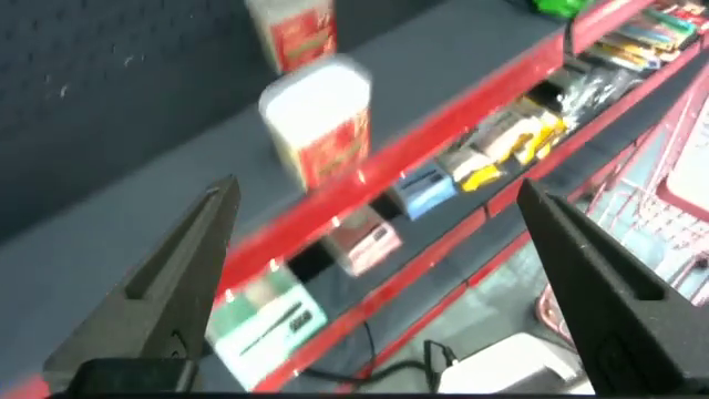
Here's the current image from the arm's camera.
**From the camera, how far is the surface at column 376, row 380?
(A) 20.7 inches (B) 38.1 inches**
B

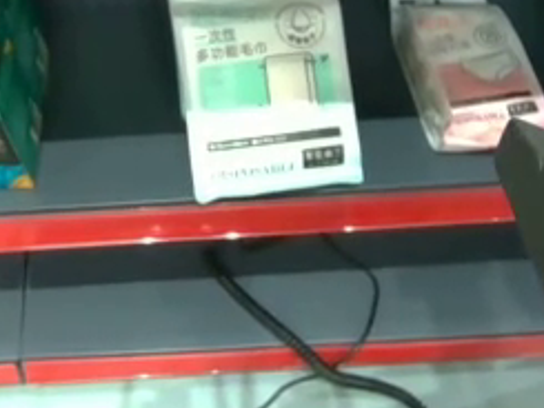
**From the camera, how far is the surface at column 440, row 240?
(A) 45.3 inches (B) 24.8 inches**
A

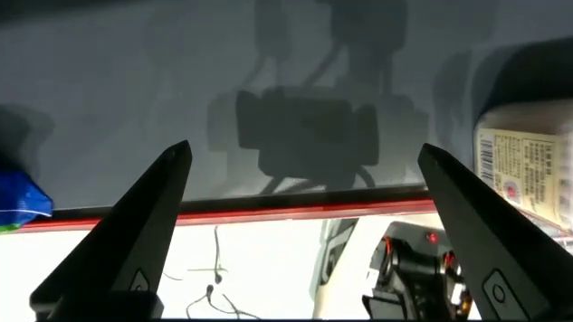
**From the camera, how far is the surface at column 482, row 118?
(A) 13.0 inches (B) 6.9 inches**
B

